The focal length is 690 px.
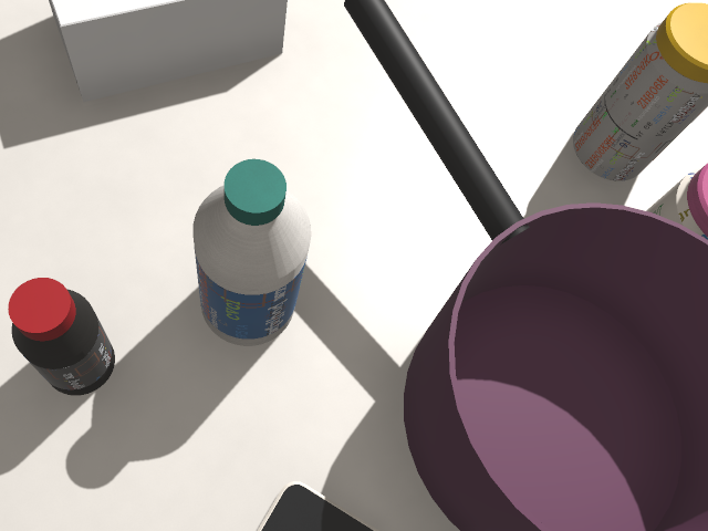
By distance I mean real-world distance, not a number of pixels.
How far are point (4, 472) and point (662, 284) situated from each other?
0.42 meters

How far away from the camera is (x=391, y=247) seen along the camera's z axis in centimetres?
50.4

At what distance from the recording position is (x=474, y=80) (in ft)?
1.91

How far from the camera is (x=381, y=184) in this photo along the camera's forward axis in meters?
0.53

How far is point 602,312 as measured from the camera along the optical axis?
505 mm

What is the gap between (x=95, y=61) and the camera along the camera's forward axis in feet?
1.57

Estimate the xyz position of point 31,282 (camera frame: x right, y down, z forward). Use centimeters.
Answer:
(-16.4, 0.9, 34.6)

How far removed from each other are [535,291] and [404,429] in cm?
14.2

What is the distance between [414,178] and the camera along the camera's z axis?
531 mm

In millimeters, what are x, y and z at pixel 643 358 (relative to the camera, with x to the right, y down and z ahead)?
(204, 66, 495)

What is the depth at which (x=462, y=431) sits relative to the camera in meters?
0.34

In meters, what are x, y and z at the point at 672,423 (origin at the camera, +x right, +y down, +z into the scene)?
(0.216, 0.107, 0.478)

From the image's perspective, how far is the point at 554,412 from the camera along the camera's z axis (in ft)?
1.53

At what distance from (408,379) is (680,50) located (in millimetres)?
270

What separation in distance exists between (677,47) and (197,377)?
0.37 meters

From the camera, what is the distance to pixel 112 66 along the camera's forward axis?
492mm
